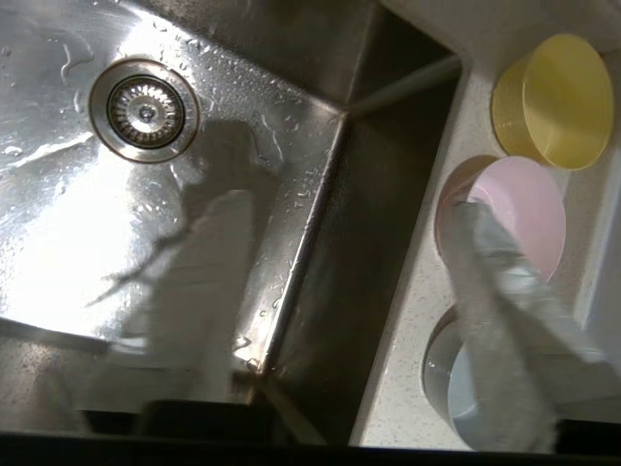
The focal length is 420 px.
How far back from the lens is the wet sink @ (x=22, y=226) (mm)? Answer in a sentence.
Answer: The camera sees the wet sink @ (x=22, y=226) at a depth of 439 mm.
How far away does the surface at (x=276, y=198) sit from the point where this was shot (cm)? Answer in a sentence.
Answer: Relative to the camera, the surface at (x=276, y=198) sits at a depth of 54.7 cm.
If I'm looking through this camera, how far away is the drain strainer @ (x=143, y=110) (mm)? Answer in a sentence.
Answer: The drain strainer @ (x=143, y=110) lies at roughly 487 mm from the camera.
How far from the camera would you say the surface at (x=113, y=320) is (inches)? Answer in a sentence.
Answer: Looking through the camera, the surface at (x=113, y=320) is about 18.5 in away.
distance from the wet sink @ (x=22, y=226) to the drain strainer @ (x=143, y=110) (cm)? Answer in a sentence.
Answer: The 3D distance between the wet sink @ (x=22, y=226) and the drain strainer @ (x=143, y=110) comes to 18.3 cm.
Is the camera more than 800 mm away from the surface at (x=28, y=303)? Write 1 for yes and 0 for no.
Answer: 0
